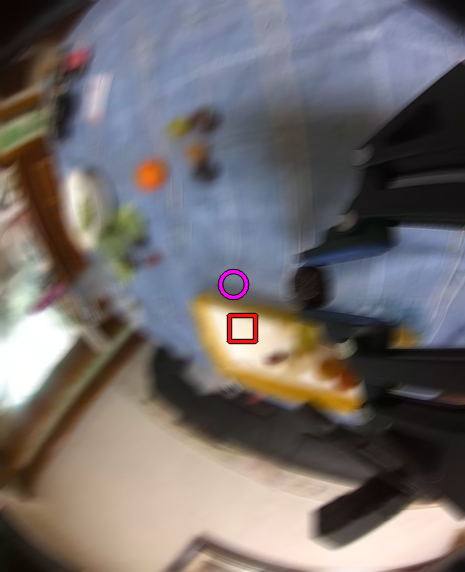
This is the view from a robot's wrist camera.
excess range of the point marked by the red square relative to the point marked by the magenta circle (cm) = 9.1
